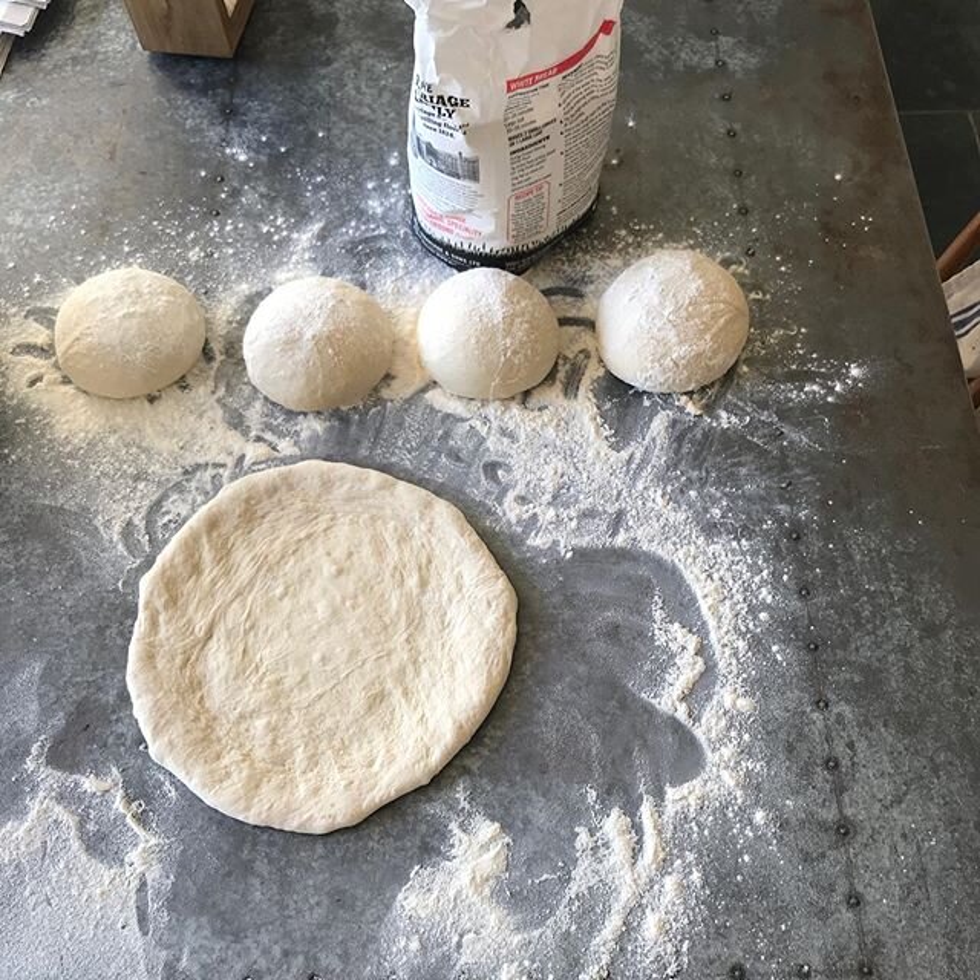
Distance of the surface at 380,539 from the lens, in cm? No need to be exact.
112 centimetres
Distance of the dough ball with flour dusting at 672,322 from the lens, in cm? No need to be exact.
113 centimetres
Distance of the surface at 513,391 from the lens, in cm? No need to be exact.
116 centimetres
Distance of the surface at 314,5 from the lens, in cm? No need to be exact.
134 centimetres
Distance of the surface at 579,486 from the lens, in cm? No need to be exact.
115 centimetres
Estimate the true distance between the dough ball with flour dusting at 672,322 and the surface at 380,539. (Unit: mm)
269 millimetres
